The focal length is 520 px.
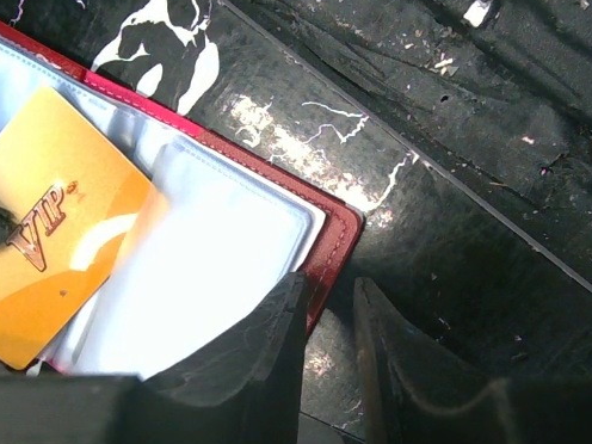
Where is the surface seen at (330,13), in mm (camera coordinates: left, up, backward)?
(-11, 65, -161)

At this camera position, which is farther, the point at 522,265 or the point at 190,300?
the point at 190,300

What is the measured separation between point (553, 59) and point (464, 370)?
9.3 centimetres

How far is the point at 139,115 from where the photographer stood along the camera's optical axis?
0.540 feet

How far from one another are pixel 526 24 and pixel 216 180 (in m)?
0.097

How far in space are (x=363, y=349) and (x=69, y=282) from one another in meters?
0.104

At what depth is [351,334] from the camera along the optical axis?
0.154 metres

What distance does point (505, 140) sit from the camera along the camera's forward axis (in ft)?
0.471

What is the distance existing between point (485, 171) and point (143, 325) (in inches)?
4.62

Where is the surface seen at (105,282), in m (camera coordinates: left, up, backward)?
(0.062, -0.020, -0.175)

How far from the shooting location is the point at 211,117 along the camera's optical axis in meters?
0.162

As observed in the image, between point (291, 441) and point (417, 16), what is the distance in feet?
0.399

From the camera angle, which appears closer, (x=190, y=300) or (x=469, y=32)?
(x=469, y=32)

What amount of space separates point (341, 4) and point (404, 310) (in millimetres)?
95

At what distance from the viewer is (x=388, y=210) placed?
146 millimetres

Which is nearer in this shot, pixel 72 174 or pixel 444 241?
pixel 444 241

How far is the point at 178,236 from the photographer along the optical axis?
0.163m

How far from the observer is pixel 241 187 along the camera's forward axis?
154 mm

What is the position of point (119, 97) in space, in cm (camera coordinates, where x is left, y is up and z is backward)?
(5.5, 3.9, -16.8)

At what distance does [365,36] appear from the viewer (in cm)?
15.7

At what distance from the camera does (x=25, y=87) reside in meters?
0.177
